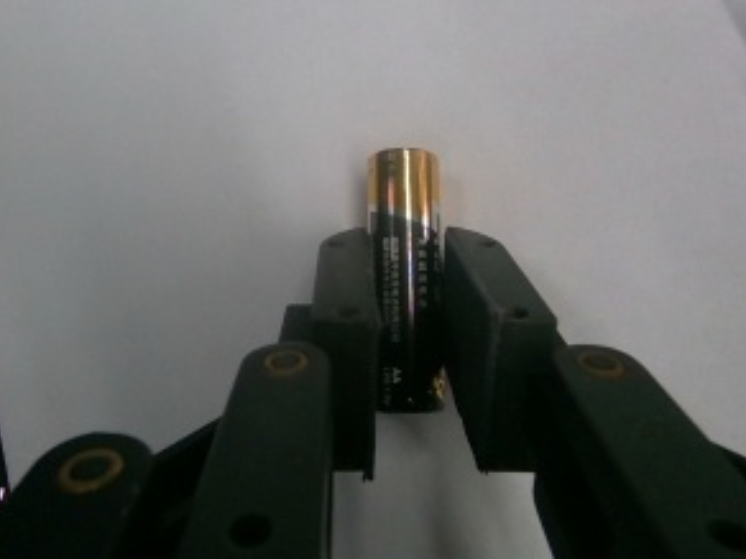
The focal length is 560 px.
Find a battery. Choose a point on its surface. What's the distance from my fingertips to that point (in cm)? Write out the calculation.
Where the fingertips would meet: at (397, 294), depth ~ 11.2 cm
Battery: at (402, 179), depth ~ 9.3 cm
Forward = object depth - fingertip depth = 9.3 - 11.2 = -1.9 cm
Right of the fingertips ~ -0.1 cm
Down from the fingertips ~ -2.1 cm
Distance = sqrt(forward**2 + right**2 + down**2) = sqrt((-1.9)**2 + (-0.1)**2 + (-2.1)**2) = 2.8 cm
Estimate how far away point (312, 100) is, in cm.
12.2
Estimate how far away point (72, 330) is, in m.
0.113
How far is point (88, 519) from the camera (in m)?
0.052
